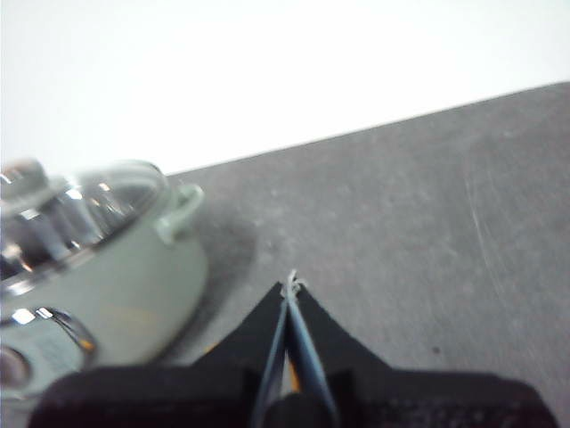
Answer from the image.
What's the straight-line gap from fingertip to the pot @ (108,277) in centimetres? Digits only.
23.7
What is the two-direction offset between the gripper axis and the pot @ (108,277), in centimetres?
14.5 to the left, 9.1 down
